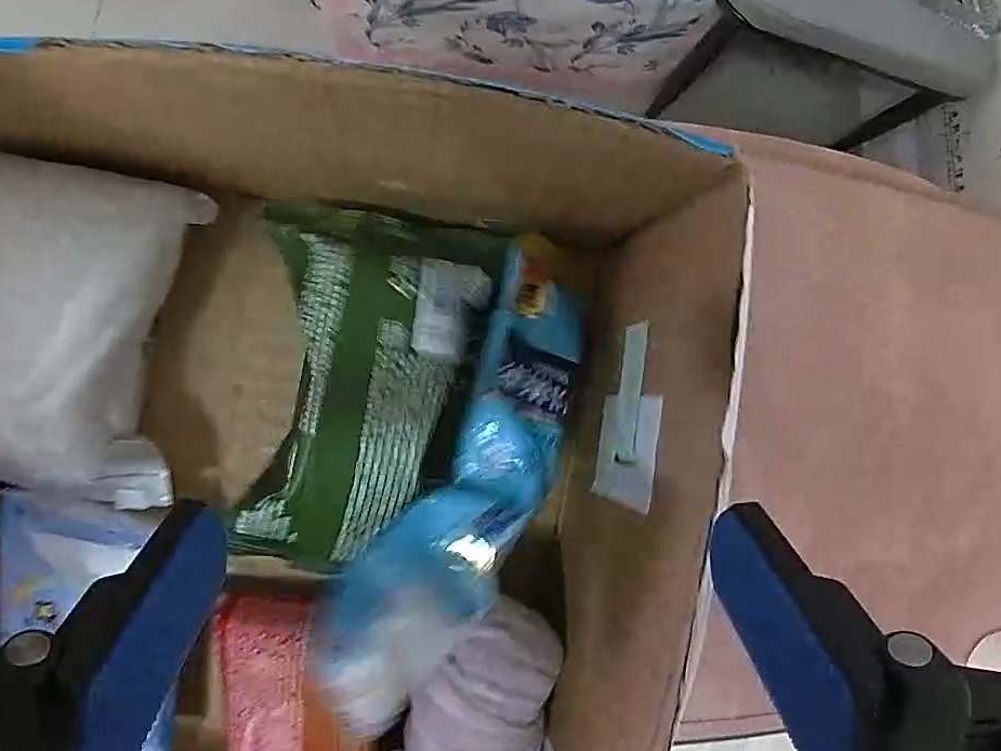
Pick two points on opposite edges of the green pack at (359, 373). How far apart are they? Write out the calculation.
Actual size ~ 10.8 cm
Edge pixels: (323, 569), (389, 214)
Apparent size = sqrt((389 - 323)**2 + (569 - 214)**2) = 361 px
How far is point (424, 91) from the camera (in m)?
0.13
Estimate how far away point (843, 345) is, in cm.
24.9
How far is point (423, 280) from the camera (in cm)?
18.8
